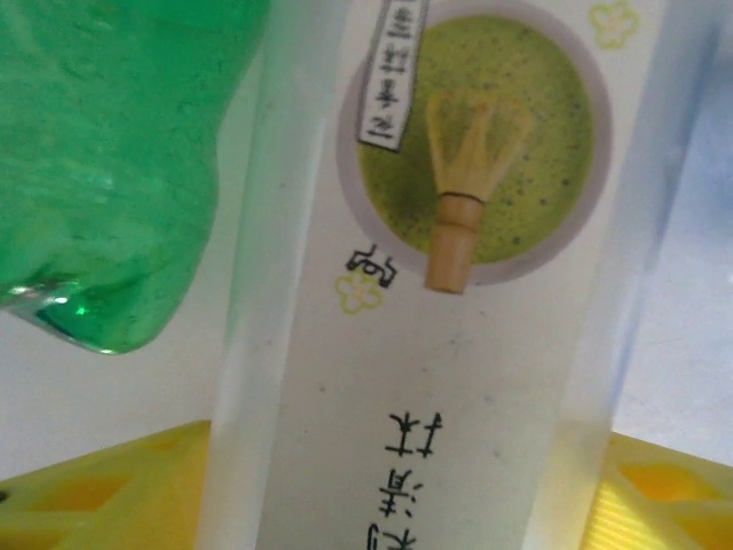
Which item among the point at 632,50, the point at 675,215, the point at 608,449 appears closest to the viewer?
the point at 632,50

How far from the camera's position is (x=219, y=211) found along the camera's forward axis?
10.9 centimetres

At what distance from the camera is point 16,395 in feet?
0.390

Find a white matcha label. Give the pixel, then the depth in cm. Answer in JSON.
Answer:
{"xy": [458, 285], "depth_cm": 4.9}

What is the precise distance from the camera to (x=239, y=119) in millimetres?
105

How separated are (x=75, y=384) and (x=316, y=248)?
0.103 m

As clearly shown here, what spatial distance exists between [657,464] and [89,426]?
5.11 inches

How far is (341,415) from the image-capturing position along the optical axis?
0.052 m

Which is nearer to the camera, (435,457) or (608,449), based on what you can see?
(435,457)

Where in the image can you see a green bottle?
(102, 149)

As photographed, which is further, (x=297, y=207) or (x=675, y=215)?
(x=675, y=215)

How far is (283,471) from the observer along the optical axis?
54 mm

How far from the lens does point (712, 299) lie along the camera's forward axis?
0.105 metres

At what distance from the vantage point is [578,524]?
70 millimetres

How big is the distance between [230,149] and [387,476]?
0.273 feet

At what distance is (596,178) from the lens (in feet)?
0.157

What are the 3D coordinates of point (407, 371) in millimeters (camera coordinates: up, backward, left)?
(-11, -51, -5)

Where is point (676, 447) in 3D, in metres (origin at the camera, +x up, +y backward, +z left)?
(-0.043, -0.110, -0.077)
